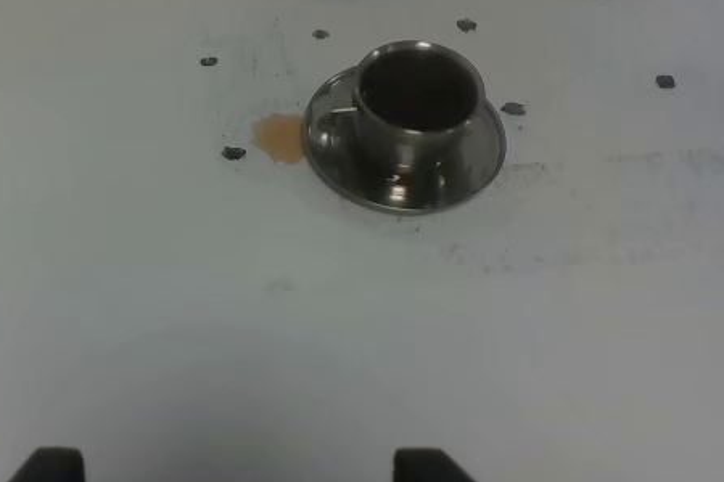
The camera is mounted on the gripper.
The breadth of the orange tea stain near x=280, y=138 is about 2.3 centimeters.
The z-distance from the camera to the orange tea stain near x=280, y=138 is 46.1 centimeters.
